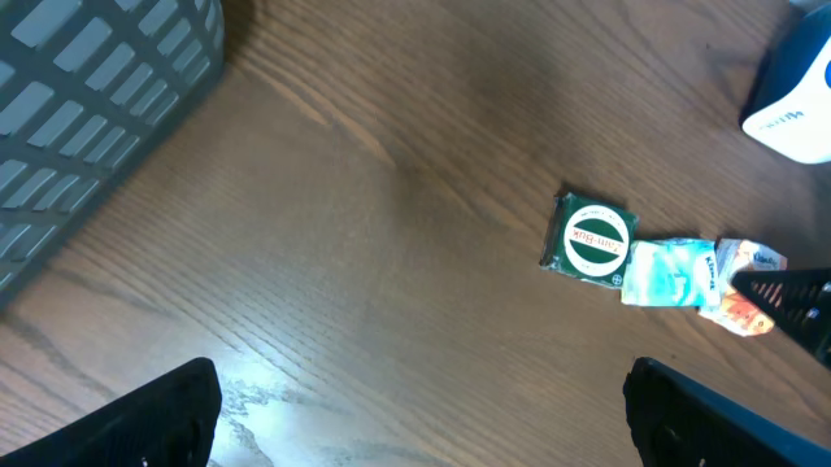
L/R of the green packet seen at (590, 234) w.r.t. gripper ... right
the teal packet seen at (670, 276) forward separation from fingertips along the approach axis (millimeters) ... 214
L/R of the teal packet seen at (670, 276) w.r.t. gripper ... right
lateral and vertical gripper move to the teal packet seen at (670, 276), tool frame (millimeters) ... right 200; down 104
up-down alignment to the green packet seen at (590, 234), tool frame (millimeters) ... down 73
